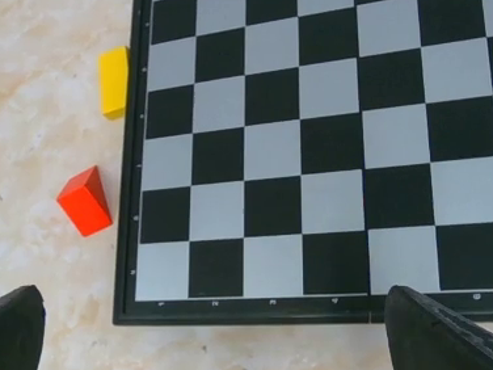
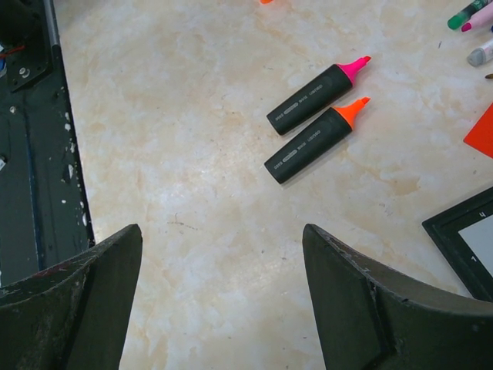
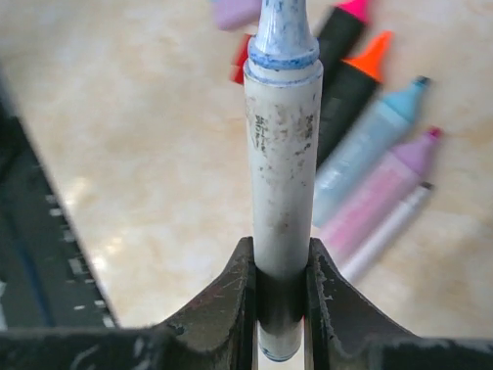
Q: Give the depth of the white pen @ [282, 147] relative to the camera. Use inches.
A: Its depth is about 3.3 inches.
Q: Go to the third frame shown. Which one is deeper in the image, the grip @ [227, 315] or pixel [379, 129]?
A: It would be pixel [379, 129].
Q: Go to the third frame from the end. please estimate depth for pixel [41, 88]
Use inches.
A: Approximately 17.8 inches.
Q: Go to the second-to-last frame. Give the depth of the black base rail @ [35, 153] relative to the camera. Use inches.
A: Somewhere near 15.3 inches.
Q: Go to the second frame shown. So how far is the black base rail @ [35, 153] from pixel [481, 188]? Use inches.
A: approx 17.7 inches
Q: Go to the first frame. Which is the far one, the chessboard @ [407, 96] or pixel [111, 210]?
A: That would be pixel [111, 210].
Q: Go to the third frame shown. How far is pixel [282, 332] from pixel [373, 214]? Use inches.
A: Straight line: 4.6 inches.
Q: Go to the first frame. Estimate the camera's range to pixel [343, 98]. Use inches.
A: The camera is 13.6 inches from pixel [343, 98].
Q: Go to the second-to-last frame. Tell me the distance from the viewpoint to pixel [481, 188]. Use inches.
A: 9.5 inches or so.
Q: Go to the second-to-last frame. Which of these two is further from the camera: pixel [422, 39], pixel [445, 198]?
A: I think pixel [422, 39].
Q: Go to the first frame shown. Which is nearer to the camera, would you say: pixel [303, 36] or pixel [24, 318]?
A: It's pixel [24, 318].
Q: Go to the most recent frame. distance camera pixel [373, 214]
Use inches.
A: It's about 8.7 inches away.
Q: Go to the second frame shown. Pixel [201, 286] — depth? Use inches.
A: The camera is 11.0 inches from pixel [201, 286].
